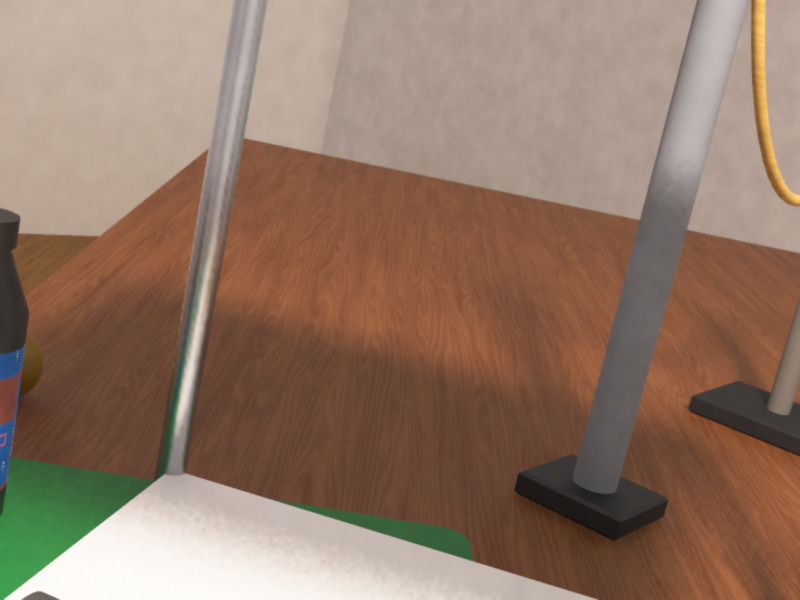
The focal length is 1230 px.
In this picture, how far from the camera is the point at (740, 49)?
About 301 centimetres from the camera.
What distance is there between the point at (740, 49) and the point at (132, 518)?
Roughly 271 centimetres.
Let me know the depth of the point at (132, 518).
About 58 centimetres.
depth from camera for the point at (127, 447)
The camera is 68 centimetres from the point at (127, 447).
